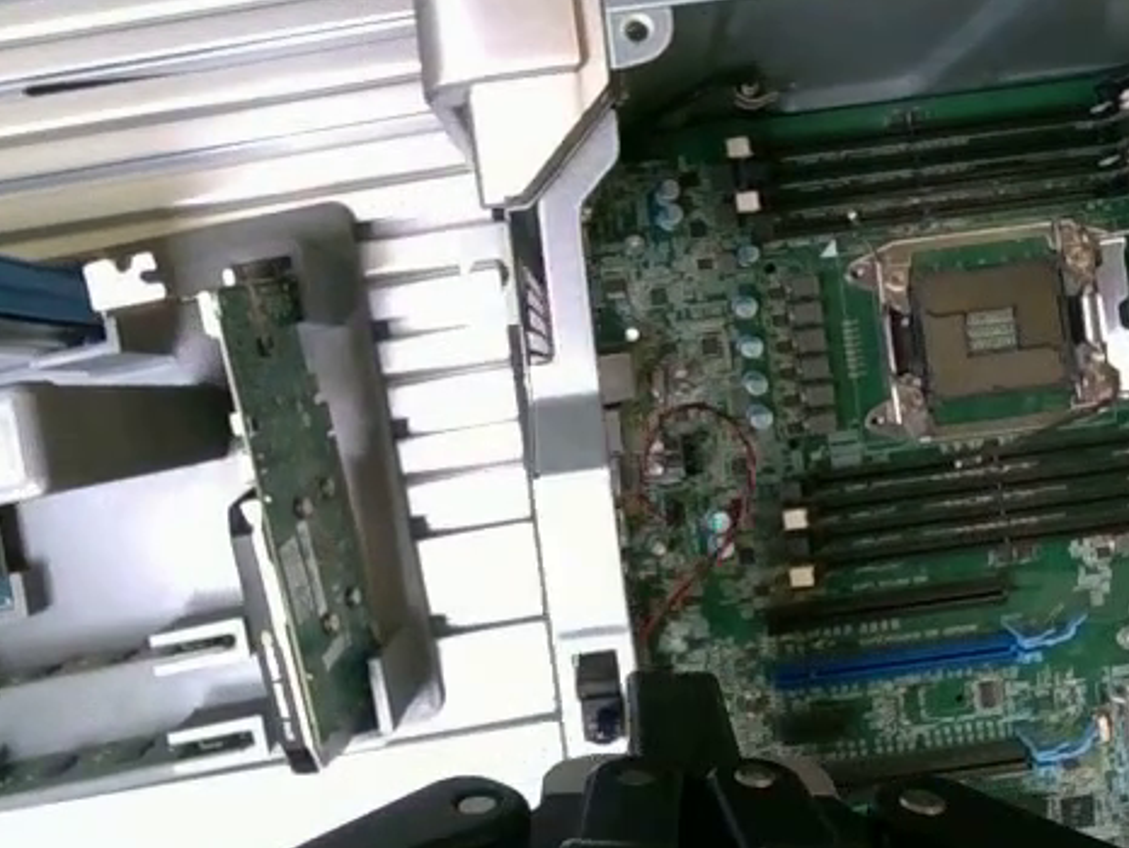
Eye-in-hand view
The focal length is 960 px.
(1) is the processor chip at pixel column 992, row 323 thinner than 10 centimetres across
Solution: yes
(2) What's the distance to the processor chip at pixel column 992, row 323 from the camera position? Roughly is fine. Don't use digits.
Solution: thirty-six centimetres
